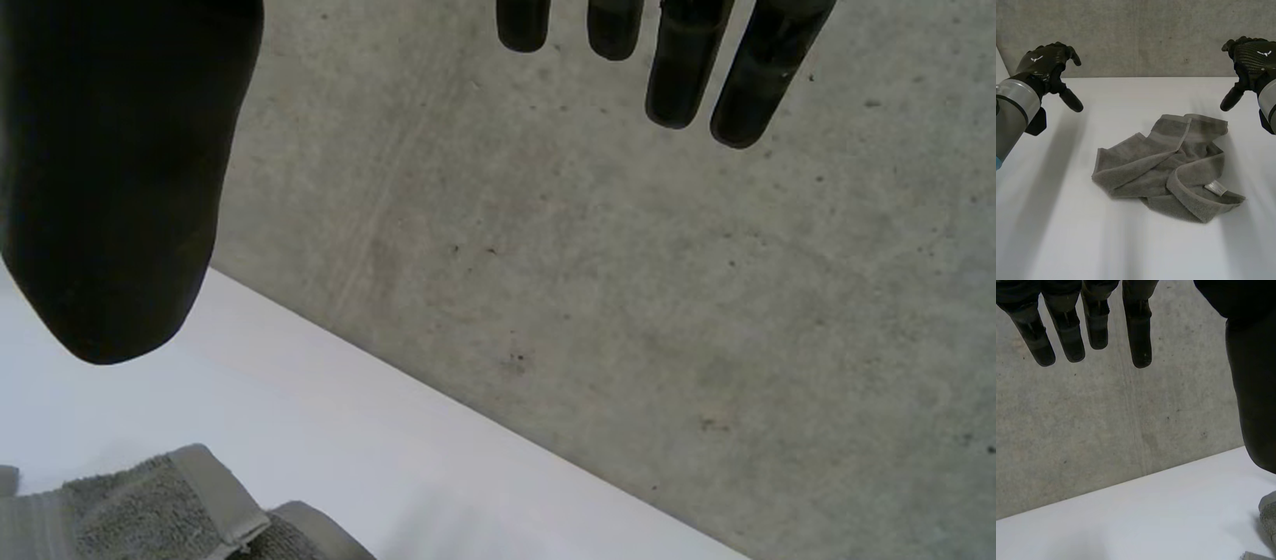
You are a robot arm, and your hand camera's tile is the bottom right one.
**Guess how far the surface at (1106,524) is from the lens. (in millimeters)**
Close to 483 millimeters.

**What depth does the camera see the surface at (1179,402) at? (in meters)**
0.68 meters or so.

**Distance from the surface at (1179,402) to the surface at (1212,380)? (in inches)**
approx 5 inches

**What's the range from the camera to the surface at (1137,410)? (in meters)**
The depth is 0.65 meters.

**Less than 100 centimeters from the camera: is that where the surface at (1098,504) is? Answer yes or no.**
yes

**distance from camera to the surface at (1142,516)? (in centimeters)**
Roughly 49 centimeters from the viewpoint.

